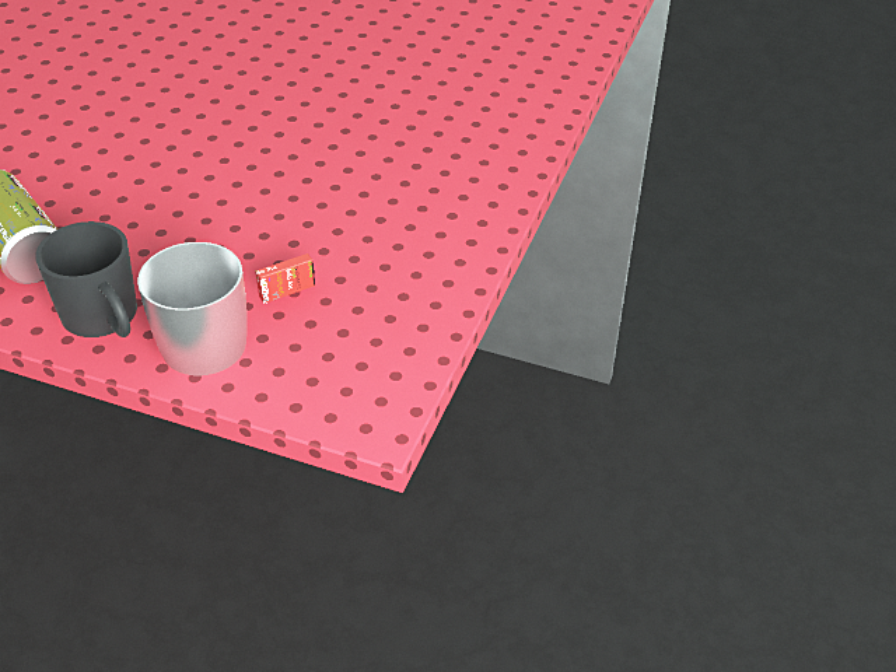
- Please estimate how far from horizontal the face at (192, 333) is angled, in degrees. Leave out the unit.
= 88
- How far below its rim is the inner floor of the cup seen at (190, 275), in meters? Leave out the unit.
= 0.085
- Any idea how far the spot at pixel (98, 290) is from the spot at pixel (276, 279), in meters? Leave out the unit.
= 0.165
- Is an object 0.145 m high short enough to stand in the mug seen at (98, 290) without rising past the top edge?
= No.
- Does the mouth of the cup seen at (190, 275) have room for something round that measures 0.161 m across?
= No.
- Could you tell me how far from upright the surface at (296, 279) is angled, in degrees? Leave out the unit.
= 0
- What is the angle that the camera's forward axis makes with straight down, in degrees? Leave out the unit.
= 46
